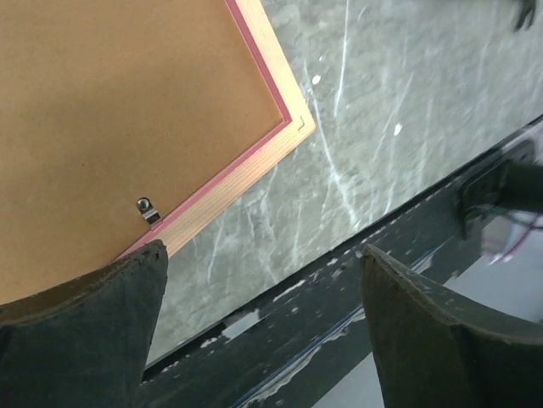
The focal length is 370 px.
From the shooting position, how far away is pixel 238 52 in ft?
0.707

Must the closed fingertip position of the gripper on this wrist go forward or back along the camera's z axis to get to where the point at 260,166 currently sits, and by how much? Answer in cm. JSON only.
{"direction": "forward", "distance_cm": 7.6}

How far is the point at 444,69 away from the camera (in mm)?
360

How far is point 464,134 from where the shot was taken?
0.404m

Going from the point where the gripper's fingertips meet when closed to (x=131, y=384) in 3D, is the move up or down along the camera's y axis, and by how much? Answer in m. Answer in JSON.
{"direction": "down", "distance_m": 0.038}

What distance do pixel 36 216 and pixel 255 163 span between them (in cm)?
11.7

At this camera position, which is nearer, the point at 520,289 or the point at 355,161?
the point at 355,161

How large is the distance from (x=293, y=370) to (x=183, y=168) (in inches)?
7.41

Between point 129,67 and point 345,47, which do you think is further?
point 345,47

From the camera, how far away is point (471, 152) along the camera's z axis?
42.0 centimetres

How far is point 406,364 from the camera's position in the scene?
0.309ft

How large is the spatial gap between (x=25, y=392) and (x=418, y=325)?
83 millimetres

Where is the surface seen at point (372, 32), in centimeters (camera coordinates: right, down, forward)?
(8.1, -13.7, 29.2)

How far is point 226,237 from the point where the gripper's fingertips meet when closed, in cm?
9.8

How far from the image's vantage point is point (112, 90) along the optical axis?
17.9 centimetres

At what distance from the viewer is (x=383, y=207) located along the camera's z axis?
0.337 m

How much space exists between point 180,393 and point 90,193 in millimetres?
146

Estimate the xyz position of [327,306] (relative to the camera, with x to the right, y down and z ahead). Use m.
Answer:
(0.048, 0.088, 0.312)

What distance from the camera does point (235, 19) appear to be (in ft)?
0.691

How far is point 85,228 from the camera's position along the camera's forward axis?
0.182 m

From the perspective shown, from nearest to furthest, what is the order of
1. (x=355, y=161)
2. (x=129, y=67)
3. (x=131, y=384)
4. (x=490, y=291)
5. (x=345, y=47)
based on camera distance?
(x=131, y=384), (x=129, y=67), (x=345, y=47), (x=355, y=161), (x=490, y=291)

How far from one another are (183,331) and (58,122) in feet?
0.469

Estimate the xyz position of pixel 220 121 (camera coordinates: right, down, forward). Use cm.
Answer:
(-3.0, -4.8, 21.6)

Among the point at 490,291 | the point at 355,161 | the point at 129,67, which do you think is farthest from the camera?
the point at 490,291

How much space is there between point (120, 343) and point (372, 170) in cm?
26.2

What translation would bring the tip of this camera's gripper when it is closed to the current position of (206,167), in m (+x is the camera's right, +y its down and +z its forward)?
(-0.035, -0.039, 0.066)

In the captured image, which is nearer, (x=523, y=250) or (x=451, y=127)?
(x=451, y=127)
